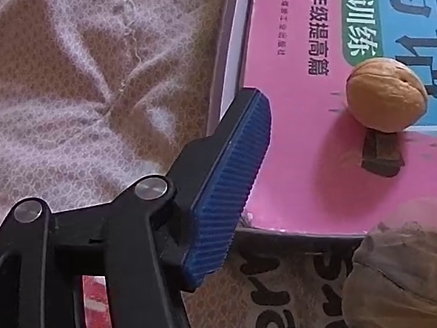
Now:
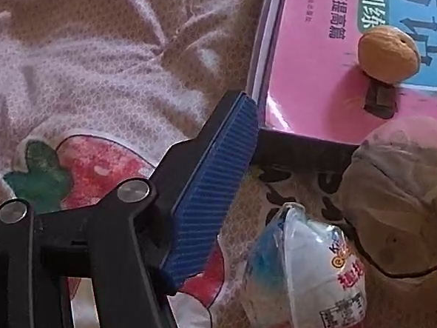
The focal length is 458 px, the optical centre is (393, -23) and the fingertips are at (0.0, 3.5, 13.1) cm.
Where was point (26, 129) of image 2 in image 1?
out of view
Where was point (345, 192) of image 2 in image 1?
[350, 301]
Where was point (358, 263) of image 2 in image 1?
out of view
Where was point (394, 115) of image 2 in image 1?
[401, 170]
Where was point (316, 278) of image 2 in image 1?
out of view
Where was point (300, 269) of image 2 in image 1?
out of view
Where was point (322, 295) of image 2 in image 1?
out of view
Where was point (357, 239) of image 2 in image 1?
out of view
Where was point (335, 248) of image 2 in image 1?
out of view
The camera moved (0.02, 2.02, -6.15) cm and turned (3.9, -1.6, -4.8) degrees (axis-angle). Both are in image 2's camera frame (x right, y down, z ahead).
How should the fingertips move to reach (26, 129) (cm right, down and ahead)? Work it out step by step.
In image 1: out of view, so can't triangulate
Estimated depth ≈ 15.9 cm
Right of the camera ≈ -17.7 cm
Down from the camera ≈ 7.3 cm
From the fingertips = (right, down, depth) - fingertips = (-17.7, 7.3, 15.9) - (0.0, 3.5, 13.1) = (-17.7, 3.8, 2.8) cm
Between the fingers? no
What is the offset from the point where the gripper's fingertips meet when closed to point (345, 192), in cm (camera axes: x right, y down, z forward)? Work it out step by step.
In image 1: (350, 301)
Lens distortion: too large to triangulate
Estimated depth ≈ 16.9 cm
Right of the camera ≈ -1.9 cm
Down from the camera ≈ 8.6 cm
From the fingertips = (right, down, depth) - fingertips = (-1.9, 8.6, 16.9) - (0.0, 3.5, 13.1) = (-1.9, 5.1, 3.8) cm
Between the fingers? no
